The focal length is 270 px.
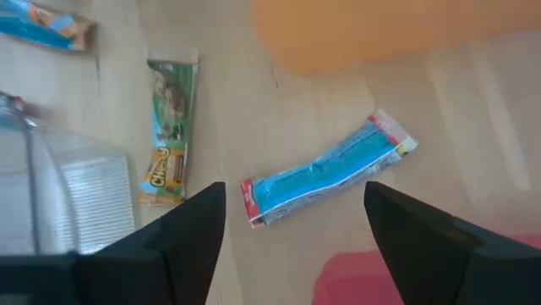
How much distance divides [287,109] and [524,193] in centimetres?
19.5

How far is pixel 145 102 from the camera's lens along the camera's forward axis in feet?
0.839

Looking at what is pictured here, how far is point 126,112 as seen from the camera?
257mm

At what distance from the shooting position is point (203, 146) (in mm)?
245

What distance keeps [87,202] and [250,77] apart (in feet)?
0.628

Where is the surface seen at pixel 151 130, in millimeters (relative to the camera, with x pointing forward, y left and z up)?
(252, 108, 21)

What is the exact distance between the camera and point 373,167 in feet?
0.679

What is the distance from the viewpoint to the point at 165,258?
5.7 centimetres

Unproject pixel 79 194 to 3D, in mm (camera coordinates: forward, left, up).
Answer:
(257, 179, -39)

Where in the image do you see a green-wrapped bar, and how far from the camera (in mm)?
(170, 130), 227 mm

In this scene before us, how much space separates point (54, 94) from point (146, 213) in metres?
0.154

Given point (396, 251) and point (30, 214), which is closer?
point (396, 251)

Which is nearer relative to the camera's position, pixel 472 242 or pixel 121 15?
pixel 472 242

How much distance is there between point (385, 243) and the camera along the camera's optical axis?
0.092 meters

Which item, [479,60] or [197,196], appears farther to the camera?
[479,60]

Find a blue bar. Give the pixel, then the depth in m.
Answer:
[328, 168], 0.208 m

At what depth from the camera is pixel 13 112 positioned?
0.250m

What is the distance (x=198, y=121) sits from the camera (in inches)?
9.75

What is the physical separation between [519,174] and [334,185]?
14.6 cm
